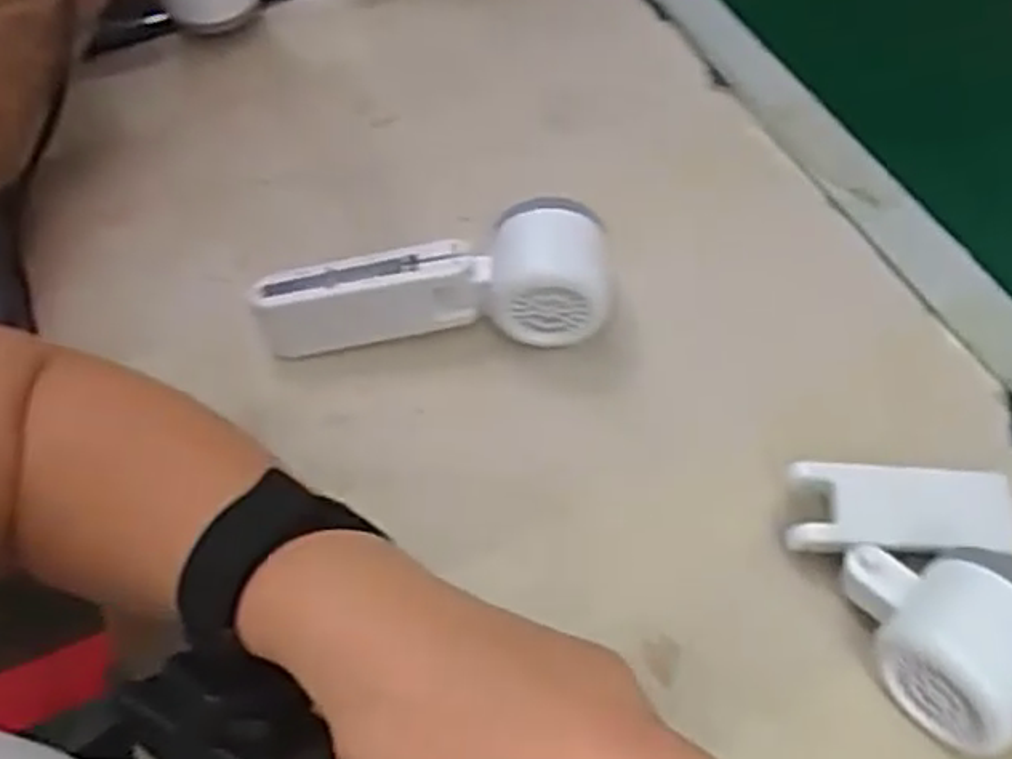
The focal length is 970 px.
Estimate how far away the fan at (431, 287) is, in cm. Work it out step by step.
Endpoints: (252, 287), (610, 274)
Real size ≈ 17.8 cm
Size in the image = √((610 - 252)² + (287 - 274)²) = 358 px
Distance = focal length · real size / size in the image = 970 · 17.8 / 358 = 48.2 cm
